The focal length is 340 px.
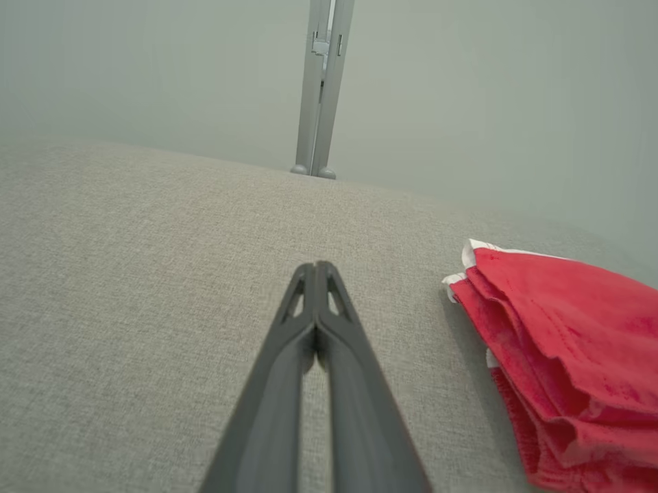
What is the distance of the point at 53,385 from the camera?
163 mm

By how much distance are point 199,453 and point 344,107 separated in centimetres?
64.9

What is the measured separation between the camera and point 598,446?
13.6 cm

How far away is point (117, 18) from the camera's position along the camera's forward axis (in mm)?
574

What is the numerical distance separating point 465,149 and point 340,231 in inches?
20.20

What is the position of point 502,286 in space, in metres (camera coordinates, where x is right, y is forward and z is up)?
(0.105, 0.212, -0.025)

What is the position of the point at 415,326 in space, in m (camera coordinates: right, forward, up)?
(0.060, 0.239, -0.056)

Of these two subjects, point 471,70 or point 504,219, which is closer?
point 504,219

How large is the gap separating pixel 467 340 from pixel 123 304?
0.235m

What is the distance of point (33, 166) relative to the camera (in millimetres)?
344

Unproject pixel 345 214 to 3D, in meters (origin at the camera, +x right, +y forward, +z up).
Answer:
(0.016, 0.347, 0.032)

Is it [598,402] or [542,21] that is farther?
[542,21]

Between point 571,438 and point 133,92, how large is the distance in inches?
32.13

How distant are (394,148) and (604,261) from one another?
0.432 meters

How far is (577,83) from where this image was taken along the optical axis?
0.636 metres

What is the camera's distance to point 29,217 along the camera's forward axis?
0.883 ft

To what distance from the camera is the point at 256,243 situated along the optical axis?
0.279m

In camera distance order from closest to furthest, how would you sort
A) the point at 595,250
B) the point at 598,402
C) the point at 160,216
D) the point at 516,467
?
the point at 598,402 → the point at 516,467 → the point at 160,216 → the point at 595,250

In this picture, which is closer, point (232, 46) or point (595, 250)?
point (595, 250)

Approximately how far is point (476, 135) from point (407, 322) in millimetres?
585

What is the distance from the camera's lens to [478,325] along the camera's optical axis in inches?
8.28

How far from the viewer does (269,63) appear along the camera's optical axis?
24.48 inches

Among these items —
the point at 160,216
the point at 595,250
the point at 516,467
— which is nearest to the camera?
the point at 516,467
